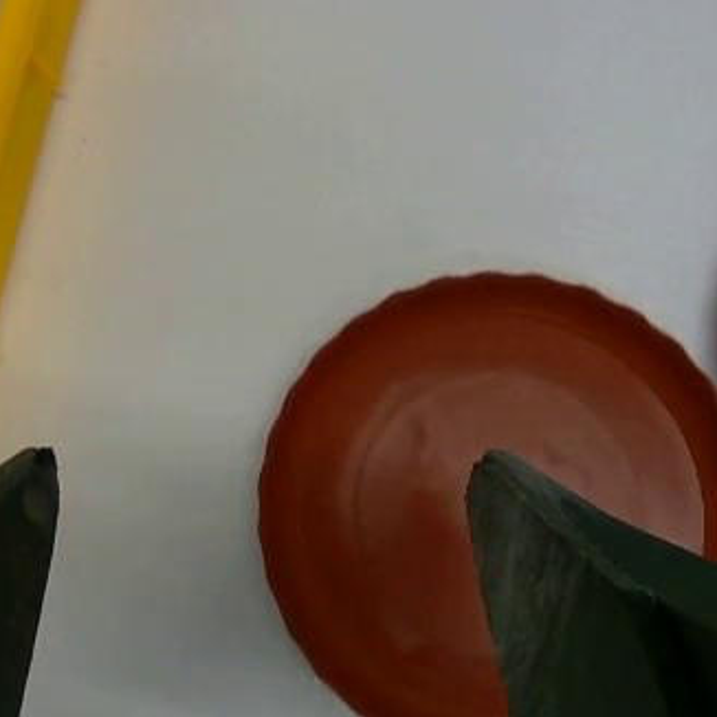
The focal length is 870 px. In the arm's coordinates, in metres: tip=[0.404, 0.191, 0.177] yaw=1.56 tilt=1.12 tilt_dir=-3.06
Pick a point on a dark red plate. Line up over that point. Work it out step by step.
Dark red plate: pixel (405, 509)
Going straight down, the gripper lands at: (357, 522)
Error right in the image ≈ 0.018 m
Error up in the image ≈ 0.004 m
Image right, in the arm's axes = (cos(yaw), sin(yaw)) = (cos(1.56), sin(1.56)) = (0.011, 1.000)
Image up, in the arm's axes = (-sin(yaw), cos(yaw)) = (-1.000, 0.011)
Move = error right × image right + error up × image up = 0.018 × (0.011, 1.000) + 0.004 × (-1.000, 0.011) = (-0.004, 0.018) m
Target = tip + move = (0.404, 0.191) + (-0.004, 0.018) = (0.400, 0.209) m
Distance to move = √((-0.004)² + 0.018²) = 0.018 m
Already lined up (within 0.02 m)? 0.018 < 0.02, so yes
